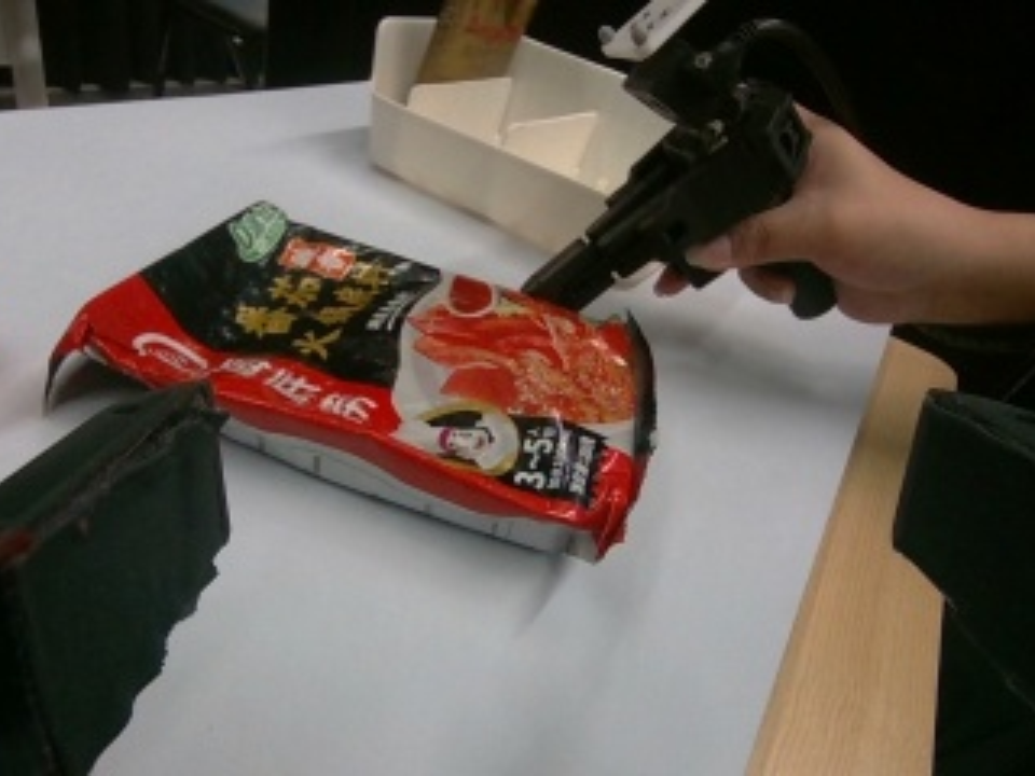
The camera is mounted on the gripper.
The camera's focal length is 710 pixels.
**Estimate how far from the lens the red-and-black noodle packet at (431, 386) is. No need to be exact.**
approximately 25 cm

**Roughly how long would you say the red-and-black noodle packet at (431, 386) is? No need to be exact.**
approximately 20 cm

